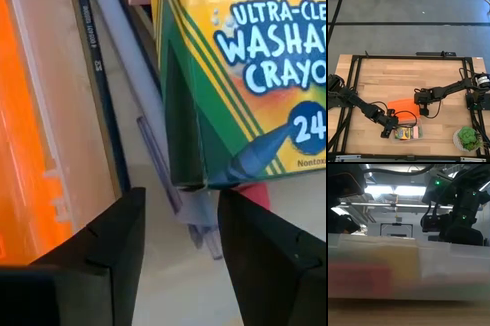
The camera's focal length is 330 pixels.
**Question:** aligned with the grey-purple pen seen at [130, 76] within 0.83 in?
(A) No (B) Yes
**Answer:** (A)

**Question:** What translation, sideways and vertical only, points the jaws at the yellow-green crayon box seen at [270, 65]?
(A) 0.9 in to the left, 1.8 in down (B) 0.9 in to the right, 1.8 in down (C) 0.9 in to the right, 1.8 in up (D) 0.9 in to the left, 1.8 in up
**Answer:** (C)

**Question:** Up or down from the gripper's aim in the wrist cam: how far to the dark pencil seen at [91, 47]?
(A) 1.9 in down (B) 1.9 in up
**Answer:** (B)

